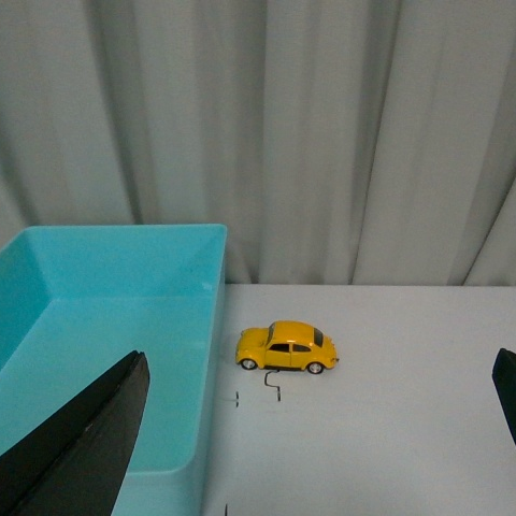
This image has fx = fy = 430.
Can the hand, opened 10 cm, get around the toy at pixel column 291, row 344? Yes.
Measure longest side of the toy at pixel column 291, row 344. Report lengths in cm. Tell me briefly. Approximately 10.4 cm.
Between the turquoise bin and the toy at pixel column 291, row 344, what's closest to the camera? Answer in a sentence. The toy is closer to the camera.
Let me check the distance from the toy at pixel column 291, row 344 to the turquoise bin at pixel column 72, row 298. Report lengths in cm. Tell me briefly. Around 30.1 cm, point to point.
